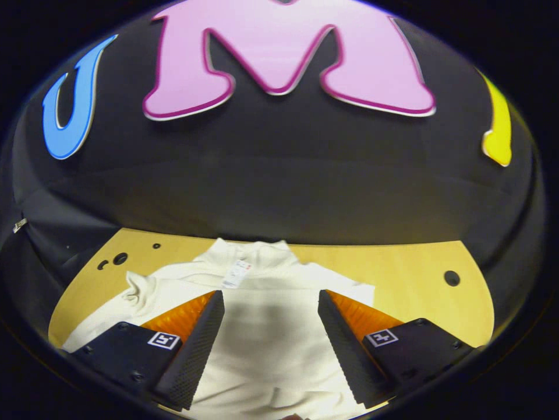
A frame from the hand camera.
* **further back: the table at (414, 268) or the garment at (268, 326):** The table.
* **further back: point (219, 228) or point (361, 123):** Point (219, 228).
* **further back: point (403, 248) or point (128, 277):** Point (403, 248).
* **further back: point (130, 221) or point (152, 146):** Point (130, 221).
* **sensor-to-point (130, 246) distance:** 38.7 centimetres.
* **the table at (414, 268) to point (403, 248) straight line:** 7.3 centimetres.
